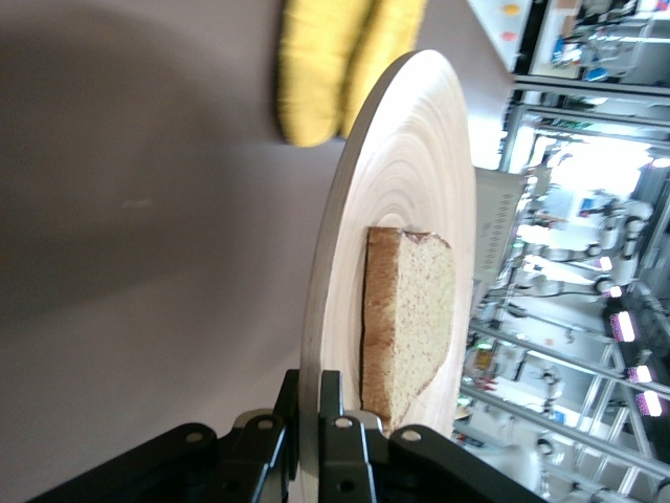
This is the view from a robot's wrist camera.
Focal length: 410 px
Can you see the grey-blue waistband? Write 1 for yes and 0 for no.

0

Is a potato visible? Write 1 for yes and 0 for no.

0

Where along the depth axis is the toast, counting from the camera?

I'd estimate 25.0cm.

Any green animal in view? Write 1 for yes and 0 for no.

0

